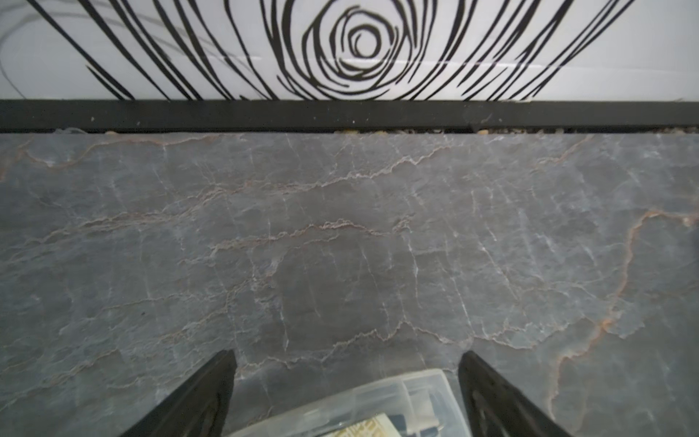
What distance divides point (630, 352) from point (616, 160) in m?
0.114

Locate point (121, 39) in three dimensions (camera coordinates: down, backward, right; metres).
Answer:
(-0.094, -0.134, -0.124)

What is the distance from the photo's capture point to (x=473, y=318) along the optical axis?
0.134 metres

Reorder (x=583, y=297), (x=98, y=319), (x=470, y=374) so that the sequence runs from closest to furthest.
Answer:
1. (x=470, y=374)
2. (x=98, y=319)
3. (x=583, y=297)

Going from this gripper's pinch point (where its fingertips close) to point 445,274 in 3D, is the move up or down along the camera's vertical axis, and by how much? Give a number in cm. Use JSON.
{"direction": "up", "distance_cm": 2.2}

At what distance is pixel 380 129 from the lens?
16.6 cm

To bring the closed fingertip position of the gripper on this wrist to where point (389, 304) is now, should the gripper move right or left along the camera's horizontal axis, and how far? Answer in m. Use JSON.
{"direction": "right", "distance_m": 0.023}

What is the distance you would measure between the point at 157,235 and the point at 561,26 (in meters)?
0.257

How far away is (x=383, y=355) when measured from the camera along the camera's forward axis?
126mm

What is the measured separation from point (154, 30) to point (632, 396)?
321mm

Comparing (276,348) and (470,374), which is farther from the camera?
(276,348)

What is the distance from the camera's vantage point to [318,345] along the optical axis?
0.124 metres

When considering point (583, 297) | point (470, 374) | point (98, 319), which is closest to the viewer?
point (470, 374)

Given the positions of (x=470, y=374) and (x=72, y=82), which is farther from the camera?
(x=72, y=82)

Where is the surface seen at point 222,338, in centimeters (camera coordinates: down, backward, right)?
(5.4, -12.0, -6.1)

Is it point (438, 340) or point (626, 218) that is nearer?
point (438, 340)

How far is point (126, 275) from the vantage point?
12.2 cm

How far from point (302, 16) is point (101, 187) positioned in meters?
0.138

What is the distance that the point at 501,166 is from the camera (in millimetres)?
157

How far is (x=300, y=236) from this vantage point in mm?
135

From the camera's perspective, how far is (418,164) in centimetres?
15.2

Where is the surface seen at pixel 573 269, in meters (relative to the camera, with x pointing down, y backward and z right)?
(0.027, -0.147, 0.136)

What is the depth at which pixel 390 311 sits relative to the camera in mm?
131

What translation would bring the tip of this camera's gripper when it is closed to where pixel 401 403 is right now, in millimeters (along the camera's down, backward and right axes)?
(26, -14, 24)

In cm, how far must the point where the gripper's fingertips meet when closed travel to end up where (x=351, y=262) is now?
4.9

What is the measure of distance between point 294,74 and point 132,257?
13.7cm

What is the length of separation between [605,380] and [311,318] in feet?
0.543
